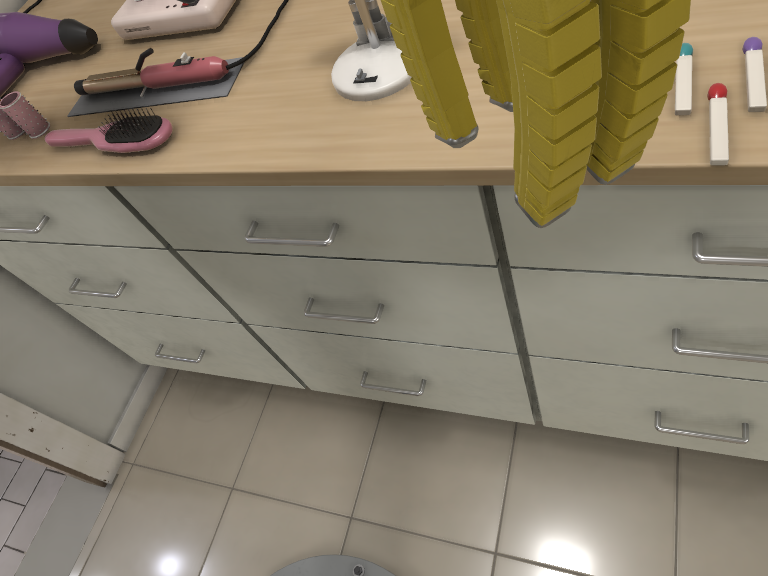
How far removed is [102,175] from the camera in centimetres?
79.5

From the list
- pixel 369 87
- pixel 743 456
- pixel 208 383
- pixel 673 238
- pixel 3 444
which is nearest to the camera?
pixel 673 238

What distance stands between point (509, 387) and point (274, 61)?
683 mm

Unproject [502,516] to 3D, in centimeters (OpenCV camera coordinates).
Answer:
(25.3, 48.7, 122.9)

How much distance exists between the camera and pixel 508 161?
581 millimetres

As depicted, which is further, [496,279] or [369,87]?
[496,279]

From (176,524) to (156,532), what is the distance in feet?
0.18

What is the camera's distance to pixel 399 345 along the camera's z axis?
1.04 m

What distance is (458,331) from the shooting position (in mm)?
927

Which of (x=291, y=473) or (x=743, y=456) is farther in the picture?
(x=291, y=473)

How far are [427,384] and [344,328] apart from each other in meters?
0.24

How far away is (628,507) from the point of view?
3.830ft

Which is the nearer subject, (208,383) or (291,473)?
(291,473)

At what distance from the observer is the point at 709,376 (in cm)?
83.6

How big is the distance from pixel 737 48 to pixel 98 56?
962mm

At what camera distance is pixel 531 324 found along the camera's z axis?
845 millimetres

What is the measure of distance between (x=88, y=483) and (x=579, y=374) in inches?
53.62

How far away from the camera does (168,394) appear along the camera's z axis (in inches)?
65.99

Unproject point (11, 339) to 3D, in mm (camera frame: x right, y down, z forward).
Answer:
(-836, 116, 1294)

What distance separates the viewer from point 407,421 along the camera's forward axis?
4.628 feet

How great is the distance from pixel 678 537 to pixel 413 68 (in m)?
1.19

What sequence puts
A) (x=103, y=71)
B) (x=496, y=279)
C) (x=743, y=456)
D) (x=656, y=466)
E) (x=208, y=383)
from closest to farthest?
(x=496, y=279) → (x=103, y=71) → (x=743, y=456) → (x=656, y=466) → (x=208, y=383)

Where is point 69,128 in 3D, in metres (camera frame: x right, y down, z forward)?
(-0.485, -0.246, 0.889)
